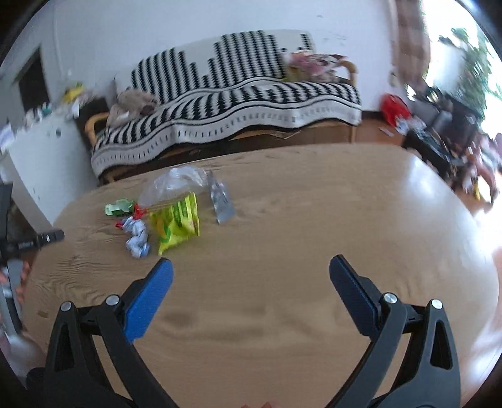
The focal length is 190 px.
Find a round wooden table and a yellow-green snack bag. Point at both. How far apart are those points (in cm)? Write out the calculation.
Round wooden table: at (297, 226), depth ≈ 27.3 cm
Yellow-green snack bag: at (178, 222), depth ≈ 26.7 cm
Offset across the image ≈ 17.4 cm
Depth offset = 27.3 - 26.7 = 0.6 cm
Straight-line distance = √(offset across the image² + depth offset²) = √(17.4² + 0.6²) = 17.4 cm
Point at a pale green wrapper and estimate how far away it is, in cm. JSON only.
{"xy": [118, 207], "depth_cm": 34.7}
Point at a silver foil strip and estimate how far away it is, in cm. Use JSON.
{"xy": [221, 201], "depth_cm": 32.4}
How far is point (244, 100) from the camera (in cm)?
84.5
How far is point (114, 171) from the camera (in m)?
0.918
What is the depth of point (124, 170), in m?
0.928
